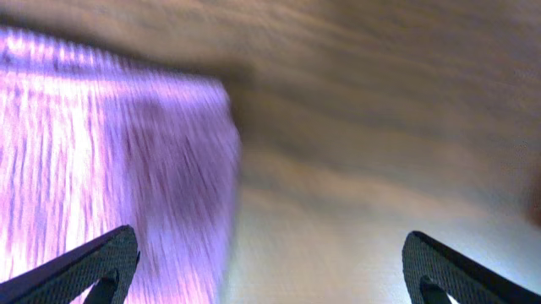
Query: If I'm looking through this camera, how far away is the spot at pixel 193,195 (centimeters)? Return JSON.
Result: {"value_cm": 12.9}
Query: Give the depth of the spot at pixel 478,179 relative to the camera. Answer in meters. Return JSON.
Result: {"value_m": 0.159}
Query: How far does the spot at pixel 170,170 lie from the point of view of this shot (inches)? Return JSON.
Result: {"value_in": 4.9}
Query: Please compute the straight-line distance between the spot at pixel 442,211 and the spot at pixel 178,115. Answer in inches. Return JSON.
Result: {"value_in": 6.0}
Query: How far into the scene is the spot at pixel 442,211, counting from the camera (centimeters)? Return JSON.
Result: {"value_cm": 15.7}
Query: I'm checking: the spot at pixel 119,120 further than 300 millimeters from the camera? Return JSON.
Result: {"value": false}
